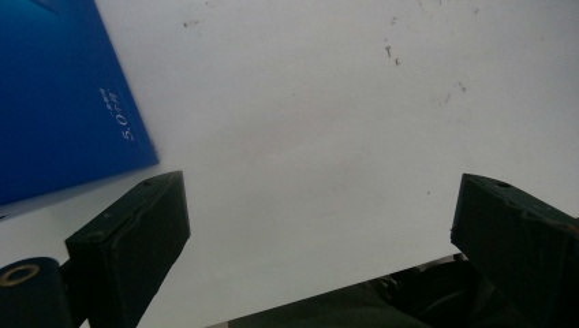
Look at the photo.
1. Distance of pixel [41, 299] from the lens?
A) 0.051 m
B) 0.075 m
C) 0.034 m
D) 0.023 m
A)
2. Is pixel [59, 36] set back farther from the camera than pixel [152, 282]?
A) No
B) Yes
B)
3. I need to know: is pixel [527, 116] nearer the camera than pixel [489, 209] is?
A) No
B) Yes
A)
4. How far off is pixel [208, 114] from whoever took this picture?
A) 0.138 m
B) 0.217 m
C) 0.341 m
B)
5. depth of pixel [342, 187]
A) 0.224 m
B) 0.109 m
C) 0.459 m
A)
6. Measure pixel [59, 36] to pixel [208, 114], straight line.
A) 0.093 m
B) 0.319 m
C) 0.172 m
A)
